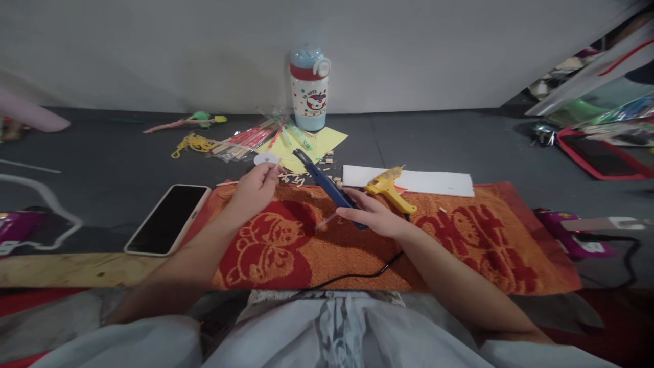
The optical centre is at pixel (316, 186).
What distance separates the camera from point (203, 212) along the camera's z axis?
0.317 meters

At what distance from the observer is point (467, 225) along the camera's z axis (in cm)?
30.8

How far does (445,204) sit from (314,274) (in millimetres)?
308

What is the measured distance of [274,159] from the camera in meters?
0.339

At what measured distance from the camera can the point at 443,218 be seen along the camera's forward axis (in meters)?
0.313

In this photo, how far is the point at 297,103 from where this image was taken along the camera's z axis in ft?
1.181

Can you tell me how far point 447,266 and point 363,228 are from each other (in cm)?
12.9

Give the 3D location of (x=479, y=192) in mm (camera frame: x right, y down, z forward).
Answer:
(349, 18, 347)

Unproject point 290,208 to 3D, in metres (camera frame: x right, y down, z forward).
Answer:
(-0.054, 0.060, 0.323)

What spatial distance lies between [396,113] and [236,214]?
563 millimetres

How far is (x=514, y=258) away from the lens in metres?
0.280

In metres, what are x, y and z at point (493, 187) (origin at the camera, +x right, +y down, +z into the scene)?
(0.382, 0.004, 0.350)

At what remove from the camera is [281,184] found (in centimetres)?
35.2

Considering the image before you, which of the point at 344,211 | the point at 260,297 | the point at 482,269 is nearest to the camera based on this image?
the point at 344,211

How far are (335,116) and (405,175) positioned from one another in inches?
12.57

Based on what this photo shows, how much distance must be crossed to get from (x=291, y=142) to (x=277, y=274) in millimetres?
364

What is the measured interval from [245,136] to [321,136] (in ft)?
0.645

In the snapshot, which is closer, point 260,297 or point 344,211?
point 344,211

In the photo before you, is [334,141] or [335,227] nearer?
[335,227]

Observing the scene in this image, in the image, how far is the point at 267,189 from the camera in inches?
9.63

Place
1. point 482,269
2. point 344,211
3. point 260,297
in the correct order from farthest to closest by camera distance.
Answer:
1. point 260,297
2. point 482,269
3. point 344,211

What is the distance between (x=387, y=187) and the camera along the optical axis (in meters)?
0.325

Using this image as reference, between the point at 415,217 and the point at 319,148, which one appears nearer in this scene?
the point at 415,217
